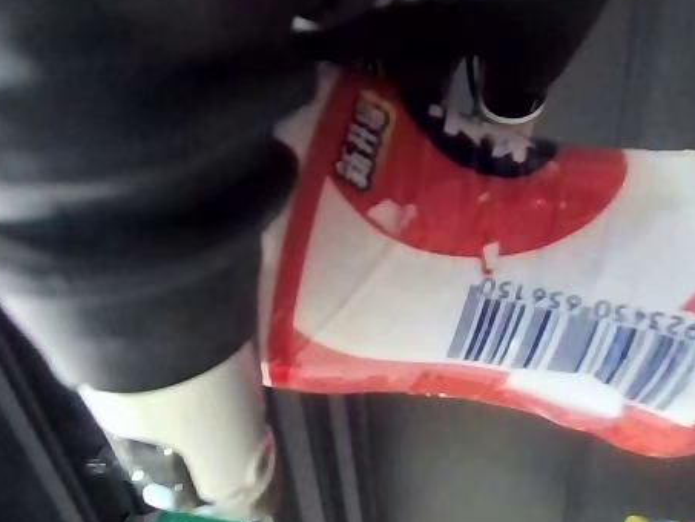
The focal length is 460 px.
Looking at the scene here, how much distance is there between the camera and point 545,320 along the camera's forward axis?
3.36 inches

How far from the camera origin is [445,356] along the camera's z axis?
0.284 ft

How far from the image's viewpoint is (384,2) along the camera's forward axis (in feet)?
0.230

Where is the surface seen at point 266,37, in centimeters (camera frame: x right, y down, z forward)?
(-0.9, -2.5, 5.3)

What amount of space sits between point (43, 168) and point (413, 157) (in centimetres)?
6.1

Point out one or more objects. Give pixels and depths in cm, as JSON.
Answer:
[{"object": "red-and-white chips canister", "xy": [550, 323], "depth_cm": 8.5}]

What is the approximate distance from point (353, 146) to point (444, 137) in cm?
1.8

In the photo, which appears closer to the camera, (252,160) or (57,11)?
(57,11)

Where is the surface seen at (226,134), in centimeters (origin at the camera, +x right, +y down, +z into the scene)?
(-1.4, -1.4, 5.3)

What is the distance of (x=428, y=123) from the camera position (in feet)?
0.295

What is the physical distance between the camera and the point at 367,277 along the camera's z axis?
85 millimetres

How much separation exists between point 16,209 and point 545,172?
0.083 metres

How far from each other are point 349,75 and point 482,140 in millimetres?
28

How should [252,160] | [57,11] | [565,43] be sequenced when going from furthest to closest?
[565,43] → [252,160] → [57,11]

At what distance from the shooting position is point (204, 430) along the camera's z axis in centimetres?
7.4

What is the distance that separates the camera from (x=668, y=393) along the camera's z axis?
84 mm

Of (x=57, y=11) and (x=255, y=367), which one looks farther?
(x=255, y=367)

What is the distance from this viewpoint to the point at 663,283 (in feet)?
0.275
